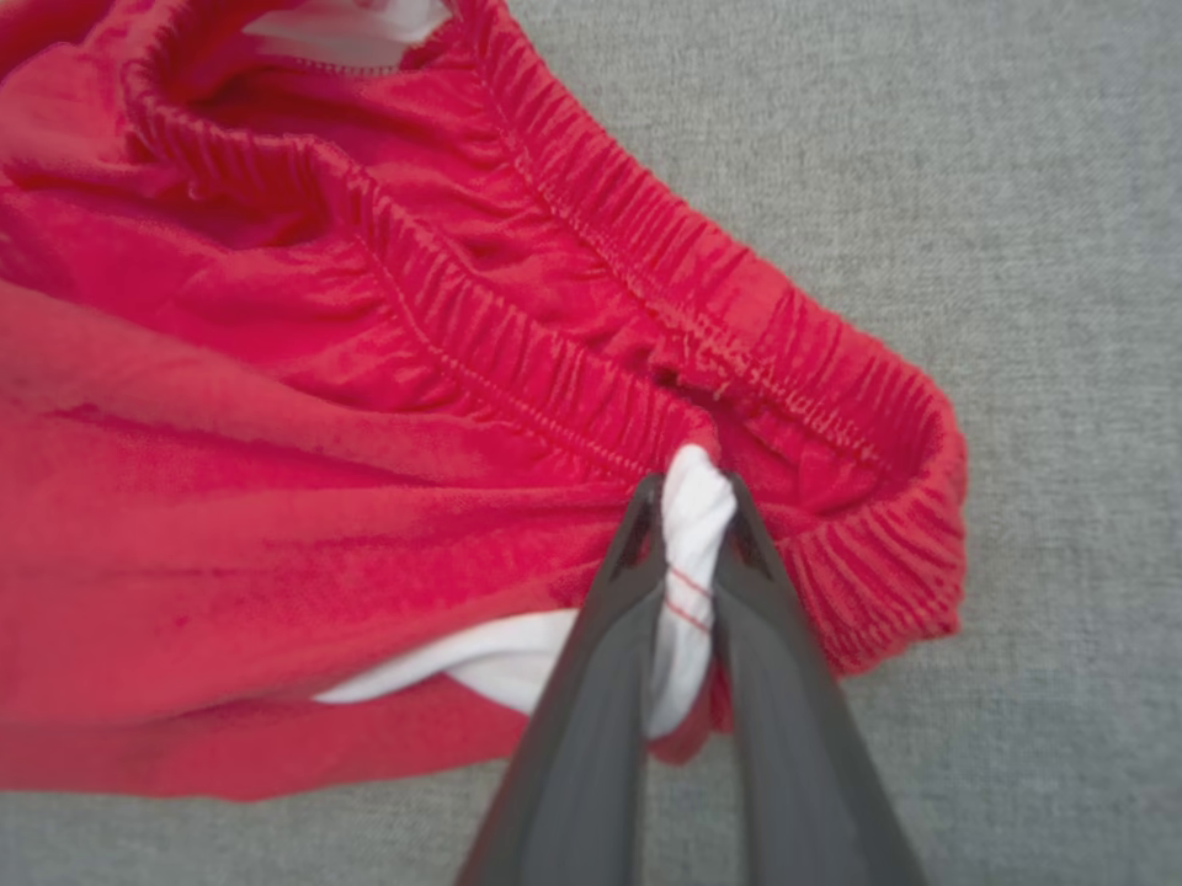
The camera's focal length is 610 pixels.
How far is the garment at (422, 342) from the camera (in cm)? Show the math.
Physical span ≈ 14.2 cm
Opposite edges: (422, 43), (422, 772)
Apparent span = 772 − 43 = 729 px
Distance from the camera = focal length × physical span ÷ apparent span = 610 × 14.2 ÷ 729 = 11.9 cm
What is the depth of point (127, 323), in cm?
12.0
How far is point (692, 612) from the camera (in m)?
0.077
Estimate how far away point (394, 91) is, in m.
0.125
